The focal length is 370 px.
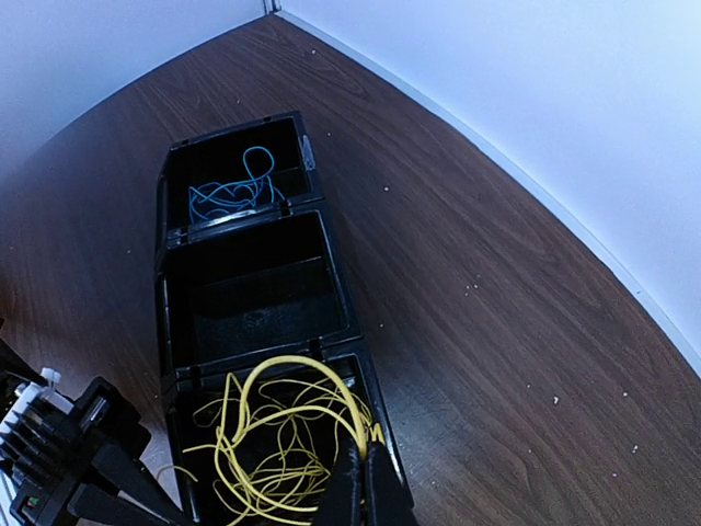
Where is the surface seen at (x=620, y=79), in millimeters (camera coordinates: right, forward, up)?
(242, 252, 166)

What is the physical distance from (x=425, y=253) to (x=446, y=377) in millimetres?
124

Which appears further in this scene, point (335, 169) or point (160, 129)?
point (160, 129)

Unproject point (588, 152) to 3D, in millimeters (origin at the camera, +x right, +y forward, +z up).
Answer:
(248, 332, 115)

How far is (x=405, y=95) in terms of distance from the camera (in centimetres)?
48.0

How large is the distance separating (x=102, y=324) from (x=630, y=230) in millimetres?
588

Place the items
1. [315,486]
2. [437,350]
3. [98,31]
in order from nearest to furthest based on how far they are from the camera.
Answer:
[315,486]
[437,350]
[98,31]

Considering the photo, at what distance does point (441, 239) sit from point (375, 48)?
0.345 meters

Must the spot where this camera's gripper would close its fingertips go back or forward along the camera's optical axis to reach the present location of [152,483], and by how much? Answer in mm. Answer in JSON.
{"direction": "forward", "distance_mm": 57}

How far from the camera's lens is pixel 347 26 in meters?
0.530

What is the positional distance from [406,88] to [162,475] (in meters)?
0.568

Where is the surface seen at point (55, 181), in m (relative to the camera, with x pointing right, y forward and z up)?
(-0.468, 0.438, 0.123)

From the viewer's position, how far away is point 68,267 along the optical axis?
368mm

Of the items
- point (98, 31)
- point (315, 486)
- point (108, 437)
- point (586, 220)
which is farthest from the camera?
point (98, 31)

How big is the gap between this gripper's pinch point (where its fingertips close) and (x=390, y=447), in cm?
14.3

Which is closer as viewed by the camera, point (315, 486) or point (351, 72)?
point (315, 486)

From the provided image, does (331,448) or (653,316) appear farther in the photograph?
(653,316)

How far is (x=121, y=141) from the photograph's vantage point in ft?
1.519

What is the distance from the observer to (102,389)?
0.165 m

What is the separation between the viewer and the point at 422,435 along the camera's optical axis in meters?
0.289

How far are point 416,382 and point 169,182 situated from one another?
0.325m

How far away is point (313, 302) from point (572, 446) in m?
0.283

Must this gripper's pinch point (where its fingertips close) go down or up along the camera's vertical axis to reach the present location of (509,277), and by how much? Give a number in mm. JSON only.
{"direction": "up", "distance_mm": 37}

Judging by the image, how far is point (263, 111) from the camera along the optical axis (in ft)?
1.548

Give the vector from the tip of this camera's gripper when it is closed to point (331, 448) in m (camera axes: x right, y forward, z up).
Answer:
(-0.022, 0.191, -0.102)

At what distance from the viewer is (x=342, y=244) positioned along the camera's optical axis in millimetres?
374

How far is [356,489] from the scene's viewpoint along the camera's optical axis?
0.227 ft
